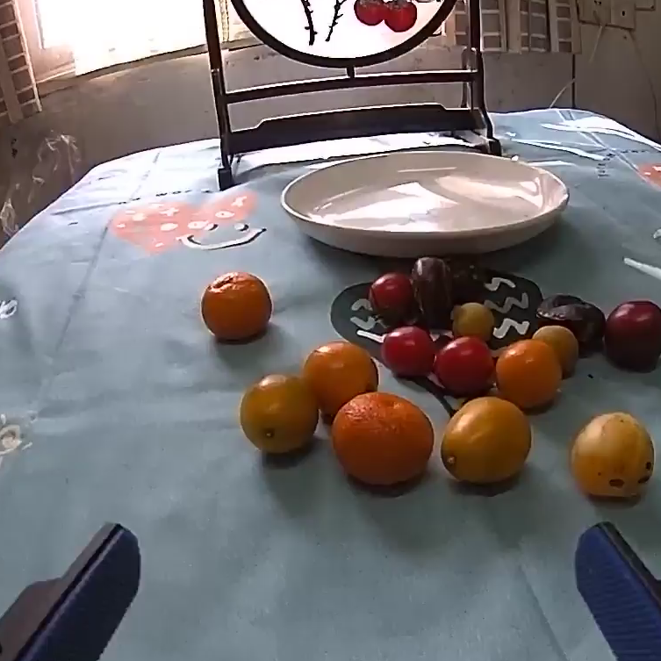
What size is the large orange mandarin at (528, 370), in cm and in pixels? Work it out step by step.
True span ≈ 3.5 cm
Endpoints: (525, 339), (532, 409)
Apparent span = √((532 - 525)² + (409 - 339)²) = 70 px
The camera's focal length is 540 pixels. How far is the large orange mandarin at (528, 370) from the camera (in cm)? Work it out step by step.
Depth = focal length · true span / apparent span = 540 · 3.5 / 70 = 27.0 cm
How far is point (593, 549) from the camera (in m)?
0.102
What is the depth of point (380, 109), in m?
0.659
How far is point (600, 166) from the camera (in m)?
0.581
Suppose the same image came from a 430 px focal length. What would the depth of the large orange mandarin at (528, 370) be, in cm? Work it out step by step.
Depth = focal length · true span / apparent span = 430 · 3.5 / 70 = 21.5 cm
